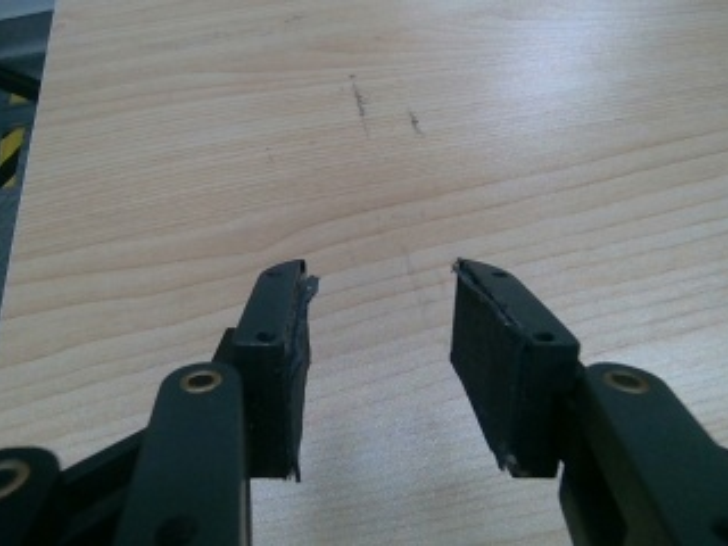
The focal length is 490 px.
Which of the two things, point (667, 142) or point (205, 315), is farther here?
point (667, 142)

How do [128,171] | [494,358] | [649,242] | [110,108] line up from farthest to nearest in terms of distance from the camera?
[110,108] → [128,171] → [649,242] → [494,358]

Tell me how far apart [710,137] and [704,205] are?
38 millimetres

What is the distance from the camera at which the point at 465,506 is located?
0.14m

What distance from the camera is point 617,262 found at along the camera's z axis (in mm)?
175

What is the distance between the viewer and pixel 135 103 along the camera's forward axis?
224 millimetres

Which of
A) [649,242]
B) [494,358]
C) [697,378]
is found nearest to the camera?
[494,358]

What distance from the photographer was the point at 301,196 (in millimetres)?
193

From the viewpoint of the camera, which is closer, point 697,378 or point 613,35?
point 697,378

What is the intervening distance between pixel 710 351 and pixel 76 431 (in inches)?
7.75

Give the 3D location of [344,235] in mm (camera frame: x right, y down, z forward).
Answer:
(-7, -14, 182)

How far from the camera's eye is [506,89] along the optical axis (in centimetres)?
22.3

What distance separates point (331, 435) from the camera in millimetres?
145

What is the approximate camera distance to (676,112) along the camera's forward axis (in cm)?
21.4

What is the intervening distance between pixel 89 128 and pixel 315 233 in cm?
12.3

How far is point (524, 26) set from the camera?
0.811ft

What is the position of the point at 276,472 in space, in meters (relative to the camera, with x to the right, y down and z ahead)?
(-0.015, 0.033, 0.080)

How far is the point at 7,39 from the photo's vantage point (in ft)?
3.93

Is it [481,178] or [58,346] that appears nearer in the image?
[58,346]

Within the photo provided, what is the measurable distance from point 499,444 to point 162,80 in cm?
22.6

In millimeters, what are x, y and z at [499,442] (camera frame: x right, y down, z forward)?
(23, 29, 85)

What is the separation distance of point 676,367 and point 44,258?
0.725ft
